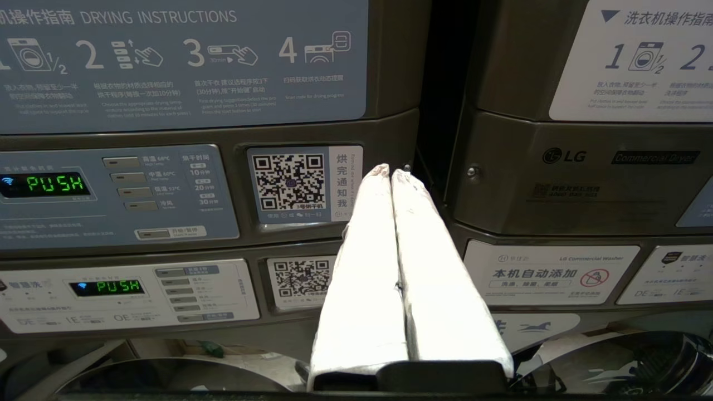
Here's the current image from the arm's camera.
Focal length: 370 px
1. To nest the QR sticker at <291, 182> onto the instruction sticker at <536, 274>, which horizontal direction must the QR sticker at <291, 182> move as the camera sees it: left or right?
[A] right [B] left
[A]
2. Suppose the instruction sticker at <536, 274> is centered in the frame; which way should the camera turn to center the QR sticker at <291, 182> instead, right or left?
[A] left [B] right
[A]
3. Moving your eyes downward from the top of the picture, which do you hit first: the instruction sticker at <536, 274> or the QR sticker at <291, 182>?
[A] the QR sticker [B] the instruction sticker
[A]
